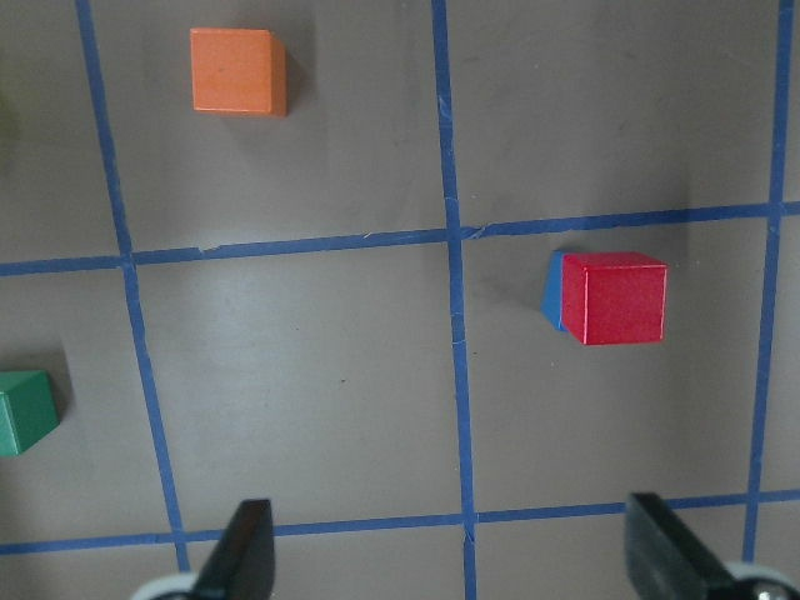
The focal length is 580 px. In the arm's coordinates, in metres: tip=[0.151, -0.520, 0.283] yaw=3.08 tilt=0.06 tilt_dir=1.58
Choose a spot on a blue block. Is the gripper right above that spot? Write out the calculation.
Blue block: pixel (551, 305)
Spot straight below the gripper: (417, 312)
Gap right in the image ≈ 0.096 m
Gap up in the image ≈ 0.008 m
Image right, in the arm's axes = (cos(yaw), sin(yaw)) = (cos(3.08), sin(3.08)) = (-0.998, 0.062)
Image up, in the arm's axes = (-sin(yaw), cos(yaw)) = (-0.062, -0.998)
Move = gap right · image right + gap up · image up = 0.096 · (-0.998, 0.062) + 0.008 · (-0.062, -0.998) = (-0.096, -0.002) m
Target = tip + move = (0.151, -0.520) + (-0.096, -0.002) = (0.055, -0.522) m
Length of the move = √((-0.096)² + (-0.002)²) = 0.096 m
Lined up (within 0.02 m)? 0.096 ≥ 0.02, so no
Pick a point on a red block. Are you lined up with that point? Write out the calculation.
Red block: pixel (613, 290)
Spot straight below the gripper: (417, 312)
Gap right in the image ≈ 0.113 m
Gap up in the image ≈ 0.029 m
Image right, in the arm's axes = (cos(yaw), sin(yaw)) = (cos(3.08), sin(3.08)) = (-0.998, 0.062)
Image up, in the arm's axes = (-sin(yaw), cos(yaw)) = (-0.062, -0.998)
Move = gap right · image right + gap up · image up = 0.113 · (-0.998, 0.062) + 0.029 · (-0.062, -0.998) = (-0.115, -0.022) m
Target = tip + move = (0.151, -0.520) + (-0.115, -0.022) = (0.036, -0.542) m
Length of the move = √((-0.115)² + (-0.022)²) = 0.117 m
Lined up (within 0.02 m)? 0.117 ≥ 0.02, so no
